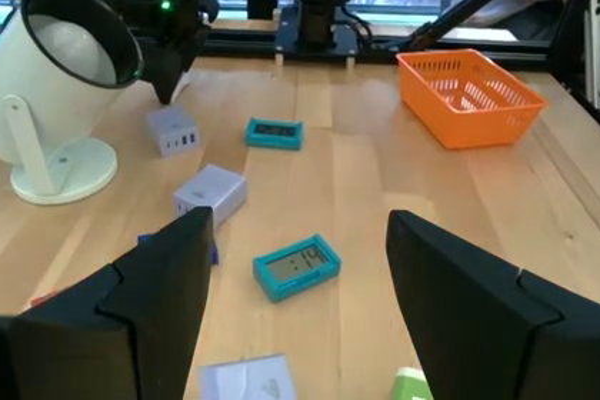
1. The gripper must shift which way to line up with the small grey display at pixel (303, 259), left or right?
right
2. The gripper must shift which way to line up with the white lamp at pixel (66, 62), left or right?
left
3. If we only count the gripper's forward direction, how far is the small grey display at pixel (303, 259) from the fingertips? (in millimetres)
220 mm
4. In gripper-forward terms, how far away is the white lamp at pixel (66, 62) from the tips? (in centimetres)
28.9 cm
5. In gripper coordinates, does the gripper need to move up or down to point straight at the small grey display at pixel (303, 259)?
down
